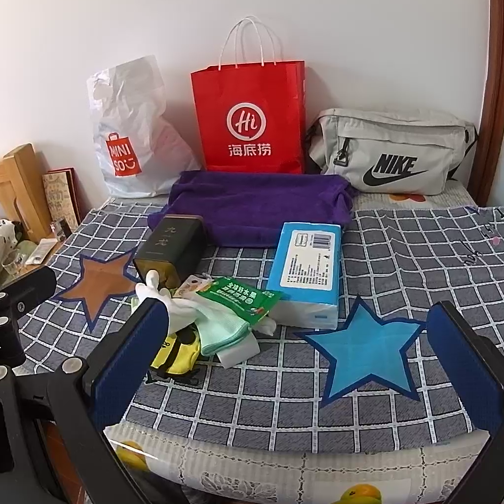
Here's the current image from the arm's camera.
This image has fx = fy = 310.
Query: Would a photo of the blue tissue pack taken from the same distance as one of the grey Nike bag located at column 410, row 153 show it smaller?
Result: yes
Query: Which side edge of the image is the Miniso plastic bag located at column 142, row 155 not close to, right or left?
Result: right
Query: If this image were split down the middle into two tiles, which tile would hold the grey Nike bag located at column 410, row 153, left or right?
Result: right
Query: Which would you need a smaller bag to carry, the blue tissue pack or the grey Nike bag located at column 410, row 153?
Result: the blue tissue pack
